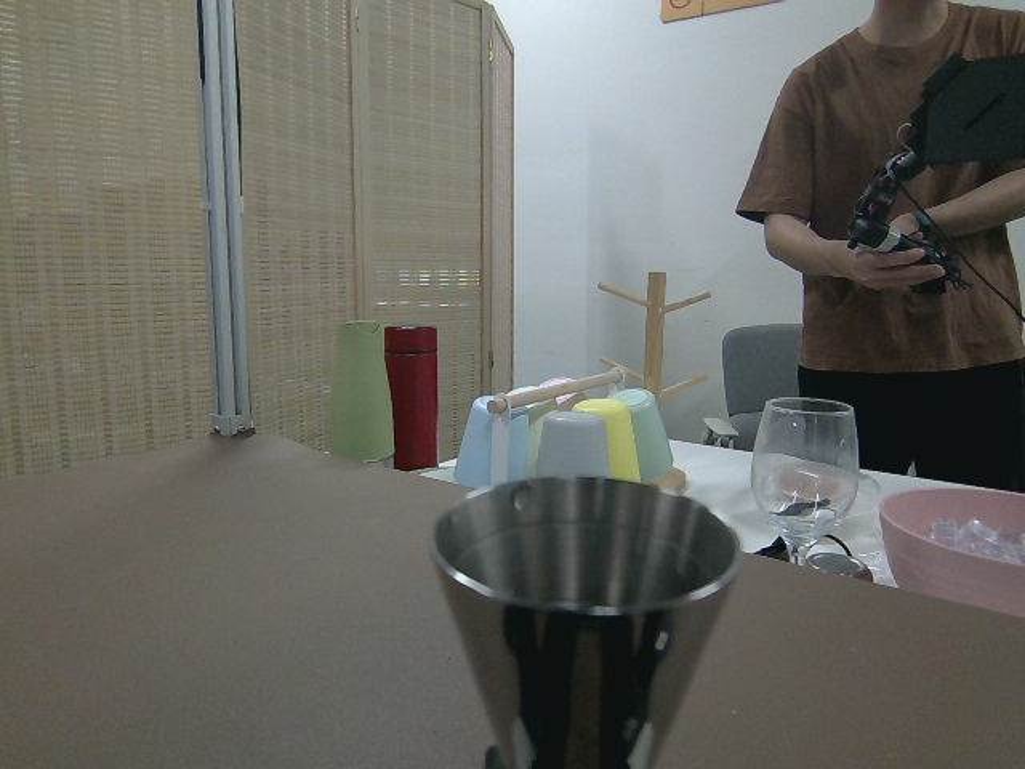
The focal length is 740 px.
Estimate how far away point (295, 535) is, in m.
0.538
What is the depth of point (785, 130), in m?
1.342
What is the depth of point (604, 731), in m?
0.176
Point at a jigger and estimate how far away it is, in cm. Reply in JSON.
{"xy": [596, 668], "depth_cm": 16.7}
